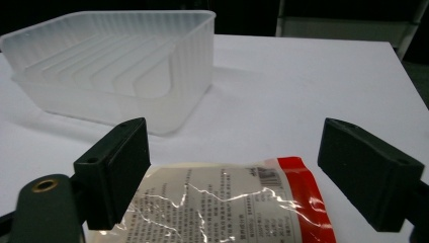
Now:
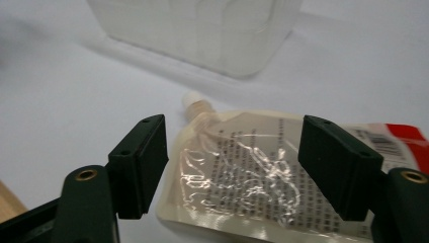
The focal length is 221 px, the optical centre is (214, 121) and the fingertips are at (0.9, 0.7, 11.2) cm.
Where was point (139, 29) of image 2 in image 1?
[70, 104]
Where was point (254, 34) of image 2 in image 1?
[162, 100]
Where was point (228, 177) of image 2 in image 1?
[143, 233]
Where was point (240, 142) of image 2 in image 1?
[153, 197]
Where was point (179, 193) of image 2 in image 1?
out of view
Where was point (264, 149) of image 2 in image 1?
[173, 200]
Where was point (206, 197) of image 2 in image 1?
out of view
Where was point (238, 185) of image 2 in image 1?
[152, 239]
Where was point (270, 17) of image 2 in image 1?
[172, 85]
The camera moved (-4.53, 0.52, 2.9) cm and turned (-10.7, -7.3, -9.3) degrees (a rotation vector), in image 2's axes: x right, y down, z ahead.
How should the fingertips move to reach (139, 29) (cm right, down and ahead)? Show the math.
Same point in image 1: (70, 104)
Lens distortion: small
With the camera's turn undone = (70, 104) rotated by (10.7, 7.3, 9.3) degrees = (110, 44)
Shift in x = 110 - 139 = -29 px
Pixels from centre = 110 - 214 = -104 px
Depth = (focal length · move right - pixels from centre · move ahead) / shift = (221 · (-4.53) - (-104) · 2.9) / (-29) = (-1001.13 - (-301.6)) / (-29) = -699.53 / (-29) = 24.1 cm
Right of the camera = (x - centre x) · depth / focal length = (139 - 214) · 24.1 / 221 = -8.2 cm
Down from the camera = (y - centre y) · depth / focal length = (29 - 121) · 24.1 / 221 = -10.0 cm
From the fingertips = (right, down, depth) - fingertips = (-8.2, -10.0, 24.1) - (0.9, 0.7, 11.2) = (-9.1, -10.7, 12.9) cm
Would the fingertips close on that exact spot? no
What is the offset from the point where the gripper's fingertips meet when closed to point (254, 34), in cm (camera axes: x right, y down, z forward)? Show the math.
Same point in image 1: (162, 100)
Lens distortion: small
With the camera's turn undone = (162, 100) rotated by (10.7, 7.3, 9.3) degrees = (197, 52)
Shift in x = 197 - 254 = -57 px
Pixels from centre = 197 - 214 = -17 px
Depth = (focal length · move right - pixels from centre · move ahead) / shift = (221 · (-4.53) - (-17) · 2.9) / (-57) = (-1001.13 - (-49.3)) / (-57) = -951.83 / (-57) = 16.7 cm
Right of the camera = (x - centre x) · depth / focal length = (254 - 214) · 16.7 / 221 = 3.0 cm
Down from the camera = (y - centre y) · depth / focal length = (34 - 121) · 16.7 / 221 = -6.6 cm
From the fingertips = (right, down, depth) - fingertips = (3.0, -6.6, 16.7) - (0.9, 0.7, 11.2) = (2.1, -7.3, 5.5) cm
Would the fingertips close on that exact spot? no
